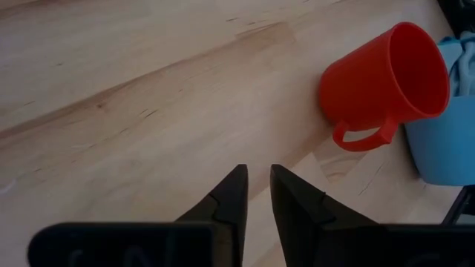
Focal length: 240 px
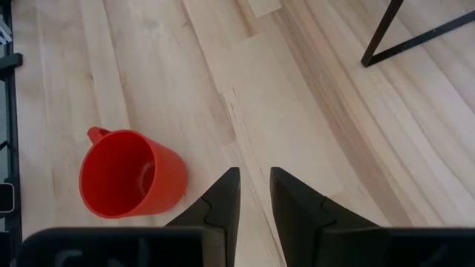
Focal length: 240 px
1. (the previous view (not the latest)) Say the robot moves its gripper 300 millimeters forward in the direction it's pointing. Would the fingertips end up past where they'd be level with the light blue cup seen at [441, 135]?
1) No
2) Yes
2
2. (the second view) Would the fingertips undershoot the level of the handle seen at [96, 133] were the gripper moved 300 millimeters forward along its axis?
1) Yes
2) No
2
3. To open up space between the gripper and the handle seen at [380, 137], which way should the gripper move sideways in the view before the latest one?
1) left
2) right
1
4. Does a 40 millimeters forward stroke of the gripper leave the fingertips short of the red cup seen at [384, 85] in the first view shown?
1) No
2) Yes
2
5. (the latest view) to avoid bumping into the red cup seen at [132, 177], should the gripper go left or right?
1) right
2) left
1
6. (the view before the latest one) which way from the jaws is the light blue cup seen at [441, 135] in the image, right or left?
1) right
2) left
1
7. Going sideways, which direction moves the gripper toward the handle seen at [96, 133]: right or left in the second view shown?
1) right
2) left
2
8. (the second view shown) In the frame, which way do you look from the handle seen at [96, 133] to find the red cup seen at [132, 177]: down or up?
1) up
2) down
2
